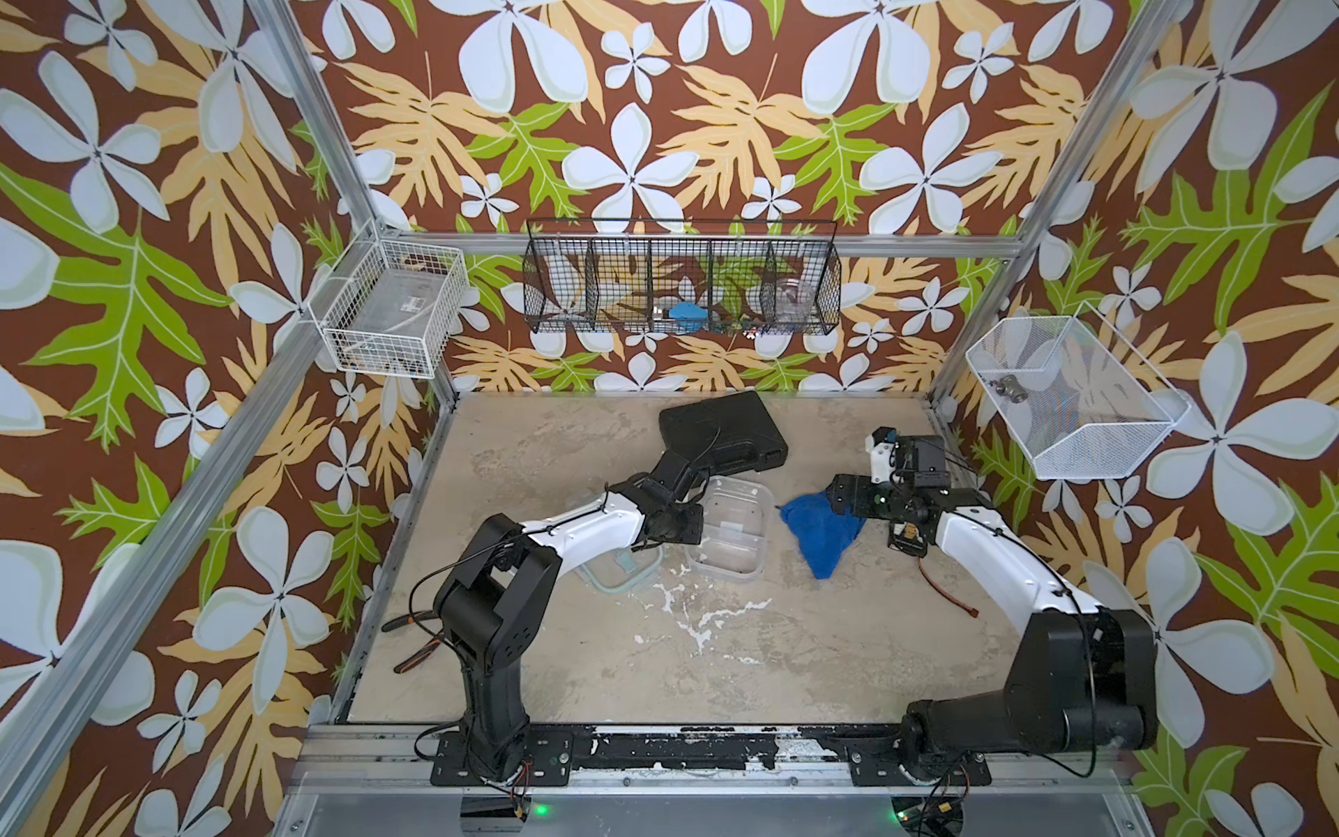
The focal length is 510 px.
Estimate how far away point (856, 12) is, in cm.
69.6
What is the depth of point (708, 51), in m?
0.730
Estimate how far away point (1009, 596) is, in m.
0.506
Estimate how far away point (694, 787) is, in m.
0.743
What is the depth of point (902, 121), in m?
0.802
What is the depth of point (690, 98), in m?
0.775
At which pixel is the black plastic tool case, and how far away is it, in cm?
(738, 432), 109.0 cm
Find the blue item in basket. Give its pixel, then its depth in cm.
(691, 317), 95.8 cm
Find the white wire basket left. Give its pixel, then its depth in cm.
(392, 307), 86.6 cm
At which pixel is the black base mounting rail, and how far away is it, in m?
(538, 754), 0.756 m
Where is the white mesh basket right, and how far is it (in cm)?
(1079, 400), 82.9 cm
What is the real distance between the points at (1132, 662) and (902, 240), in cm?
77.5
